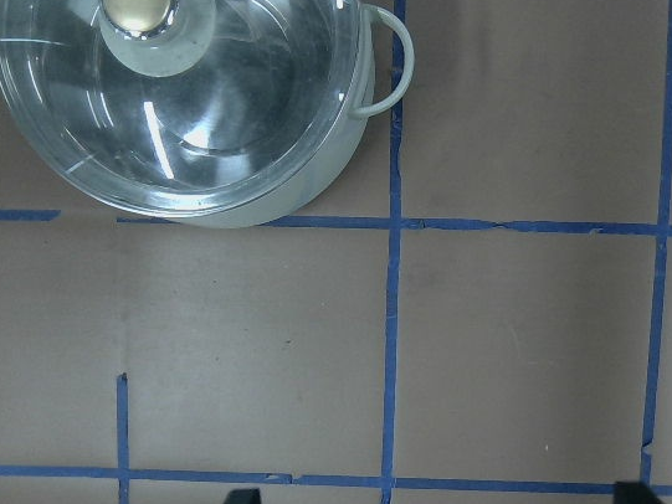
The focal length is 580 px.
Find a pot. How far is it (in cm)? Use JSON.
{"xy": [278, 191], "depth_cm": 39.6}
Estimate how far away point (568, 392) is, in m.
0.524
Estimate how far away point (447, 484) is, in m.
0.533
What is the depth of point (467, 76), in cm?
50.2
